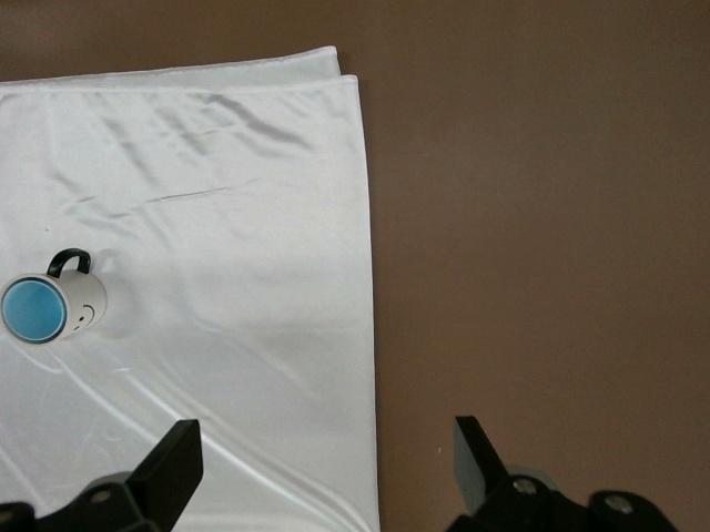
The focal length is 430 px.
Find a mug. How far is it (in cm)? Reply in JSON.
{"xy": [52, 305], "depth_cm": 52.7}
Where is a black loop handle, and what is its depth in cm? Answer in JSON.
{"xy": [64, 255], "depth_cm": 56.2}
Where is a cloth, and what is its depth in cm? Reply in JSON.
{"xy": [208, 183], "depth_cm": 58.9}
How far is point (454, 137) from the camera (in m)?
0.570
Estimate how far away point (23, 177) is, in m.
0.597
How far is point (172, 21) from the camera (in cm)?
56.5
